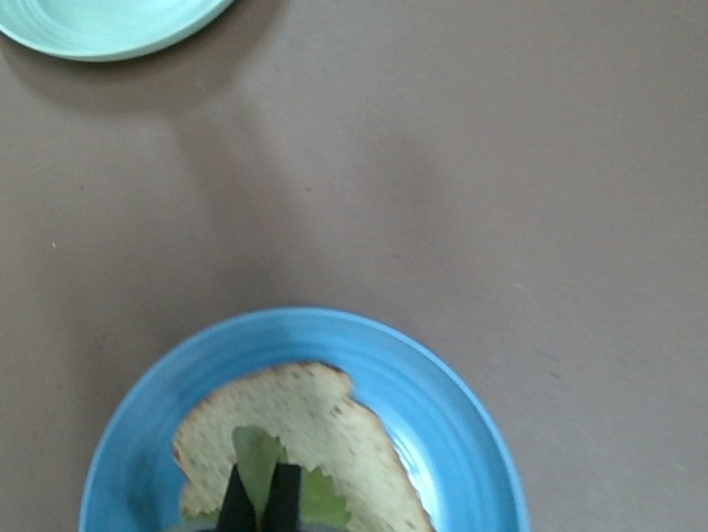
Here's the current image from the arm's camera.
[request] In this photo, does point x=91, y=425 lie less than 50 cm from the point the shot was taken from? Write 1 for yes and 0 for no.
[reply] 1
[request] distance from camera to the green lettuce leaf at x=258, y=453, in centimeters? Roughly is fine.
[reply] Approximately 15 cm.
[request] Give me the depth of point x=596, y=72. Use centimeters. Roughly is fine.
[reply] It's about 34 cm away.
[request] Quick one: depth of the bread at x=329, y=414, in centimeters? Roughly is fine.
[reply] Estimated at 27 cm.
[request] Estimate the camera's range to the blue plate at x=462, y=407. Use centimeters. Roughly is fine.
[reply] Looks like 27 cm.
[request] Using depth, how far is the green lettuce leaf at x=258, y=453 from the blue plate at x=462, y=407, in centimeters? Roughly is fine.
[reply] Roughly 14 cm.
[request] How much distance separates the camera from point x=431, y=317, in centimeters? Roughly is fine.
[reply] 31 cm, roughly.
[request] Need the closer of point x=548, y=312 and point x=56, y=75 to the camera.
[reply] Point x=548, y=312 is in front.
